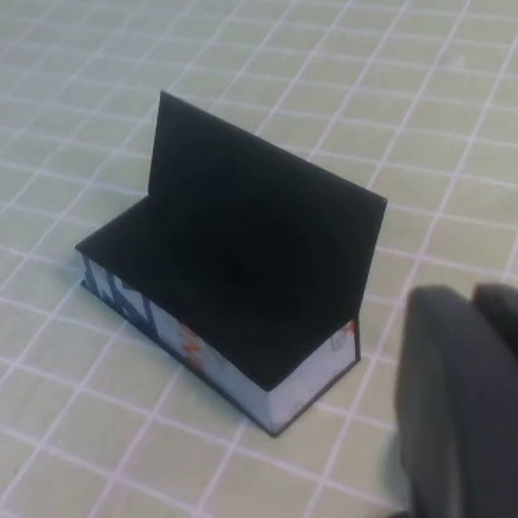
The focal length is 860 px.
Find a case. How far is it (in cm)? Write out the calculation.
Position in the image: (238, 265)
Edges: (184, 363), (298, 157)
Span in the image = sqrt((298 - 184)^2 + (363 - 157)^2) = 235 px
Actual span: about 12.9 cm
Distance = focal length * actual span / span in the image = 860 * 12.9 / 235 = 47.2 cm
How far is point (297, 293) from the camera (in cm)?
45.7
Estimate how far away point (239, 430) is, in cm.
44.4
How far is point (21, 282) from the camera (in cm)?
56.2
